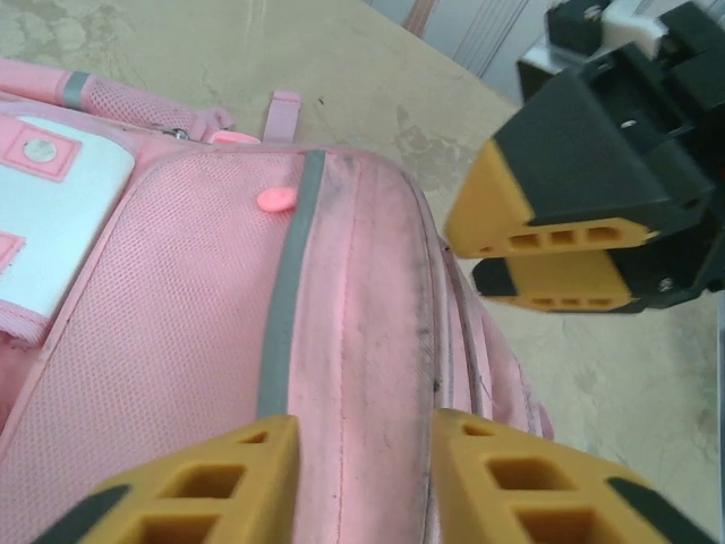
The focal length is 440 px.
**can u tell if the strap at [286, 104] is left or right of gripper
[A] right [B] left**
[B] left

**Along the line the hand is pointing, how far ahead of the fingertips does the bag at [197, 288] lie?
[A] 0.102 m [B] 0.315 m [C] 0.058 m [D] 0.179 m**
[A] 0.102 m

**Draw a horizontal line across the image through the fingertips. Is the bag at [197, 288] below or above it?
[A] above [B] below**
[A] above

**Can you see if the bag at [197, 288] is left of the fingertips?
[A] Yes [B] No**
[A] Yes

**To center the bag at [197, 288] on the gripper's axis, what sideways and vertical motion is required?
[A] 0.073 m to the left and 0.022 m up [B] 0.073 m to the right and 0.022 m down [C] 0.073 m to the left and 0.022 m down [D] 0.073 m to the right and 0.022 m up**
[C] 0.073 m to the left and 0.022 m down

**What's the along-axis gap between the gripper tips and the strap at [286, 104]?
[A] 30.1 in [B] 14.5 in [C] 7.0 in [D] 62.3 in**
[B] 14.5 in

